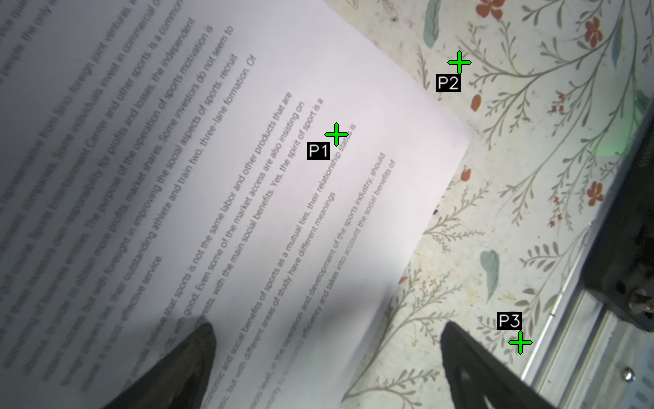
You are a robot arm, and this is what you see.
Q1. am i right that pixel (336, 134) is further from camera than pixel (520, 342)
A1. No

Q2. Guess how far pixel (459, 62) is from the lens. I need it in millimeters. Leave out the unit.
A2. 119

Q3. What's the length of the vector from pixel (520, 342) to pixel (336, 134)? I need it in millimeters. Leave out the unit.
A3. 160

